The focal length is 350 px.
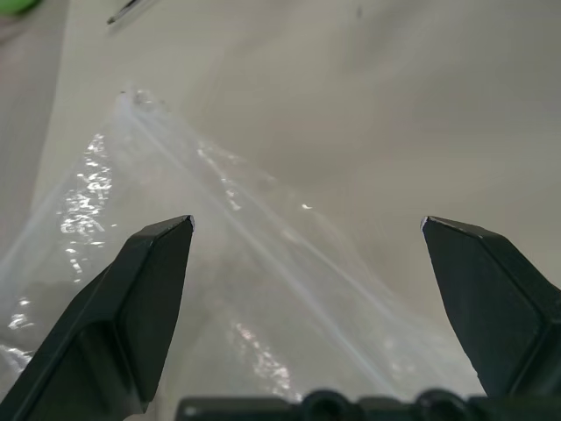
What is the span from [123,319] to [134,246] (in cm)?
1.8

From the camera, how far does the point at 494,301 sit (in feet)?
0.23

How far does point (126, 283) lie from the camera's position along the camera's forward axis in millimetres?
64

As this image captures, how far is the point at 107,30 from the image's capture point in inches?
11.88

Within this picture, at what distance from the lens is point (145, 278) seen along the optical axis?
0.07 m

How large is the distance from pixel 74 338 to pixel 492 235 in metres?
0.09

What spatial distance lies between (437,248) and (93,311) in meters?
0.08

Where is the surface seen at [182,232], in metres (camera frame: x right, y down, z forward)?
(-0.026, 0.006, 0.094)

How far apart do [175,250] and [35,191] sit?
0.21 metres

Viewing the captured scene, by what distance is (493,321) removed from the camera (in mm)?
70

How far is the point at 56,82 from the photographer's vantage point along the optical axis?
30.2 centimetres

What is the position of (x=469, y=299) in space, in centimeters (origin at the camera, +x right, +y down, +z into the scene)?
(4.3, 2.0, 7.8)

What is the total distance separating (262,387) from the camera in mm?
135

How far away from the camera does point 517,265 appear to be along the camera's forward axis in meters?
0.07

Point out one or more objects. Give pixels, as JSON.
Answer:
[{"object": "bag", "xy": [220, 290]}]
